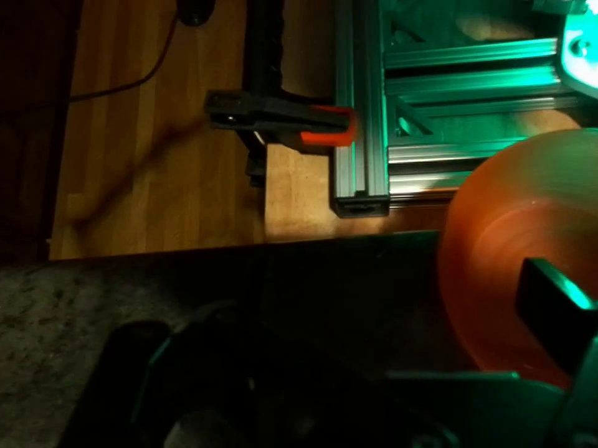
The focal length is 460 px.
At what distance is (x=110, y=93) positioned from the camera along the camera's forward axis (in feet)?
4.997

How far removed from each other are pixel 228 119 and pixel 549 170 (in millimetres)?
214

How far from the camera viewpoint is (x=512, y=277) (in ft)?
0.707

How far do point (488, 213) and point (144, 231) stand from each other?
4.221 feet

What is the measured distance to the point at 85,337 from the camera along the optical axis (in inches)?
10.11

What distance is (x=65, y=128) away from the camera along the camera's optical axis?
4.910 feet

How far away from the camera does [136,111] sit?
149.4 centimetres

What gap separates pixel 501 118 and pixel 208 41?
1.365 m

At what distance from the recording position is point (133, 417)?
0.272 ft

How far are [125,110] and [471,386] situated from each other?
1.584 metres

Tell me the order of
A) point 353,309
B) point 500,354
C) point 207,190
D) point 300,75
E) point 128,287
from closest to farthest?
point 500,354 → point 353,309 → point 128,287 → point 300,75 → point 207,190

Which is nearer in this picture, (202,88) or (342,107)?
(342,107)

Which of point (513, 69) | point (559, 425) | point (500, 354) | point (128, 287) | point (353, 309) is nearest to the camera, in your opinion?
point (559, 425)

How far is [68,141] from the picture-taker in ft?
4.923

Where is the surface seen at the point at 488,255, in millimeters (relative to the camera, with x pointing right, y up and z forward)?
(90, -15, 215)

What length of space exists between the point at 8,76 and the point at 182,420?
1294 millimetres

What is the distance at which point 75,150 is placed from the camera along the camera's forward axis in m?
1.488

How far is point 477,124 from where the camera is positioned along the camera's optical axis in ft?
1.120

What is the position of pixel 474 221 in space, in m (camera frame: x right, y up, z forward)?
(0.079, 0.001, 0.205)

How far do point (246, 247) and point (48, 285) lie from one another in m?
0.119

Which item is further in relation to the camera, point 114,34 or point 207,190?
point 114,34

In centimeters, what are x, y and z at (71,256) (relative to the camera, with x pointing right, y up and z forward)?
(-68.0, -9.6, 138.5)
